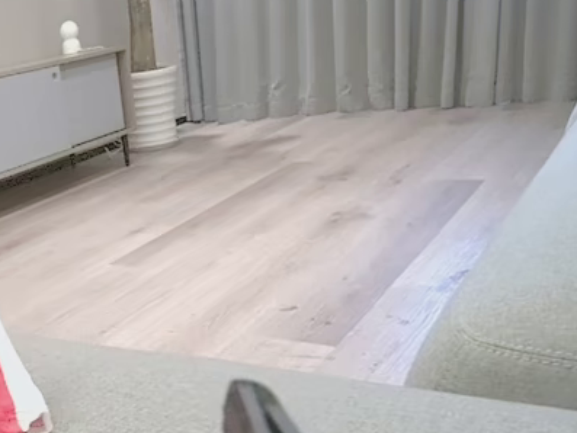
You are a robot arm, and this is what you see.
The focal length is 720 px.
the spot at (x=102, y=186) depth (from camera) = 2.83m
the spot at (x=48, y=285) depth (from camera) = 1.74m
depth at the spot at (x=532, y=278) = 0.65m
